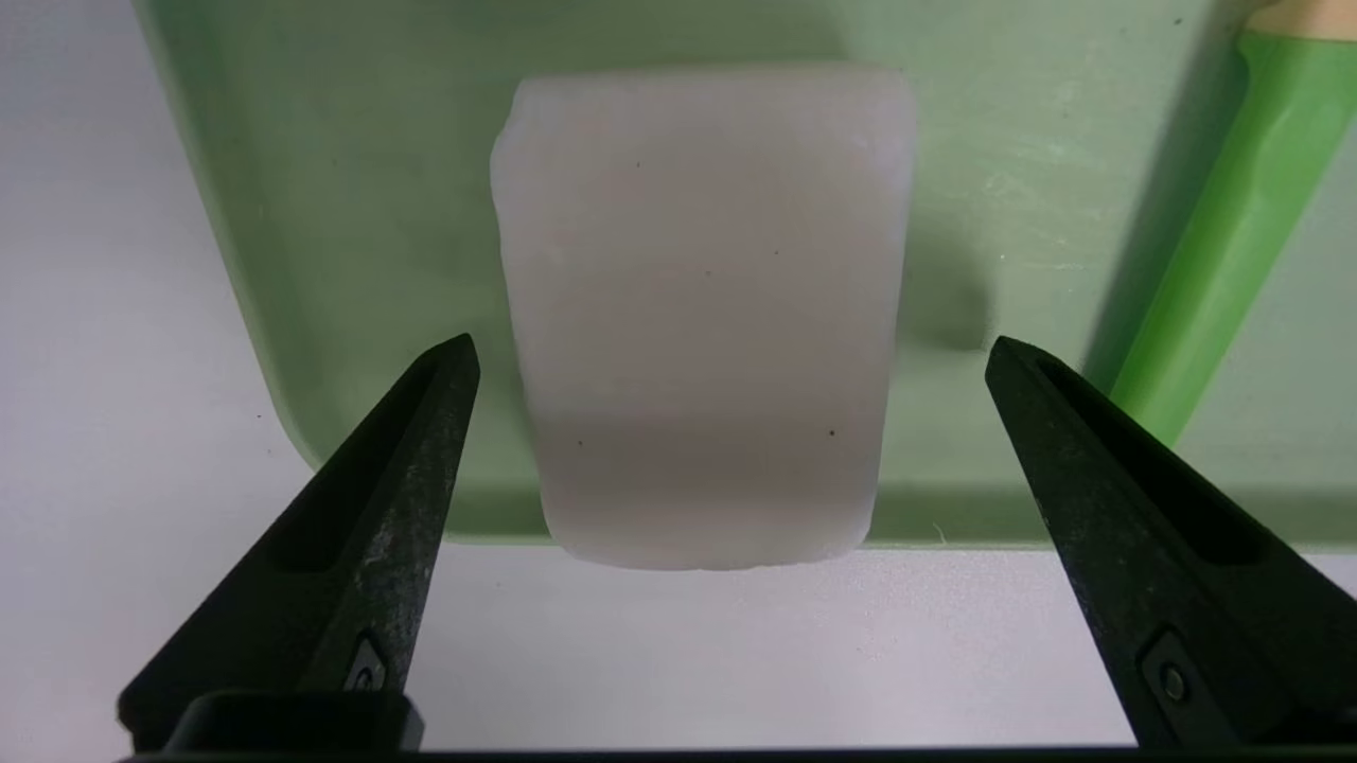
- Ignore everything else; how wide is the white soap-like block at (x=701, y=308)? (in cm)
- approx. 5.9 centimetres
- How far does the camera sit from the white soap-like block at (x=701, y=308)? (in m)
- approx. 0.102 metres
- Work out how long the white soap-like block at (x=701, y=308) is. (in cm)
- approx. 8.3 centimetres
